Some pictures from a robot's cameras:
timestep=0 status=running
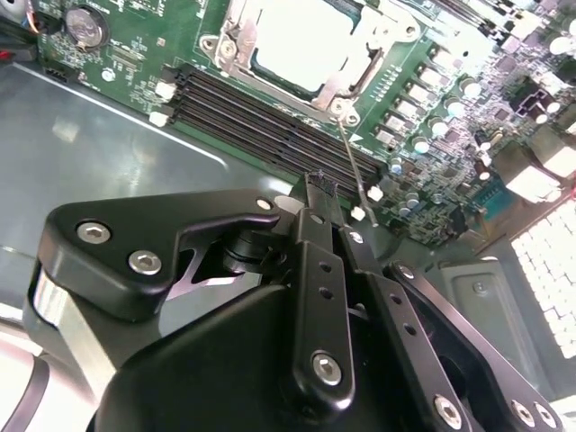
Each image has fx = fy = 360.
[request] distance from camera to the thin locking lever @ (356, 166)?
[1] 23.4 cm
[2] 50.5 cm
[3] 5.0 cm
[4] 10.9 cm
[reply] [1]
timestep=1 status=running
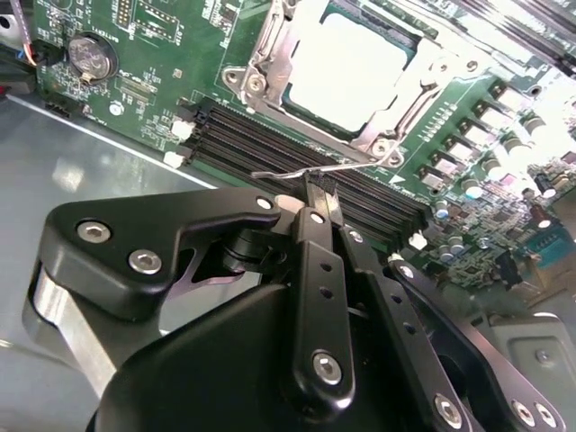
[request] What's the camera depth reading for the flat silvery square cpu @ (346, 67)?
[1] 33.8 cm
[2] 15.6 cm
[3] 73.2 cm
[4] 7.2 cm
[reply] [2]
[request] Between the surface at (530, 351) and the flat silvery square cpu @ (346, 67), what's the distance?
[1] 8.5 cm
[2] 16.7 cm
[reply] [2]
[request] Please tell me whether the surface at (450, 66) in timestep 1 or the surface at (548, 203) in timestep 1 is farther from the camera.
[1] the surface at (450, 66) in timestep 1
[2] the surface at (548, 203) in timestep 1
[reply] [2]
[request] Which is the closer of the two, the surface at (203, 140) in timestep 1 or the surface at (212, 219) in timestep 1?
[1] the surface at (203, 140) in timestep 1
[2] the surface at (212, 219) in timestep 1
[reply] [2]
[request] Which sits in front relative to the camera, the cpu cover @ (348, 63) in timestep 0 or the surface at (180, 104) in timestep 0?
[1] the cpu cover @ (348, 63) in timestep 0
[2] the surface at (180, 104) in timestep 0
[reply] [1]
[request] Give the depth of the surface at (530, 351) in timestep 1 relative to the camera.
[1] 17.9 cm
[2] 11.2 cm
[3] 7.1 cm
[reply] [1]
